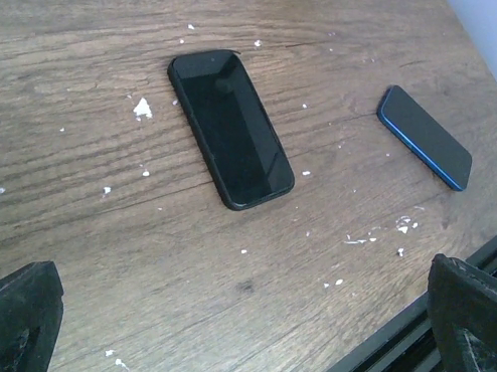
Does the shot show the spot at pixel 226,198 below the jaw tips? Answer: No.
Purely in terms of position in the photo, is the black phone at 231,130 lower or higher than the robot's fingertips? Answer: In the photo, the black phone at 231,130 appears higher than the robot's fingertips.
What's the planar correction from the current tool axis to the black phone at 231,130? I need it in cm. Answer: To center the black phone at 231,130 on the tool axis, the gripper moves 1.0 cm left and 7.1 cm down.
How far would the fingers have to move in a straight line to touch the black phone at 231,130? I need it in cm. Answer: Measured at the fingertips, my distance to the black phone at 231,130 is 26.6 cm.
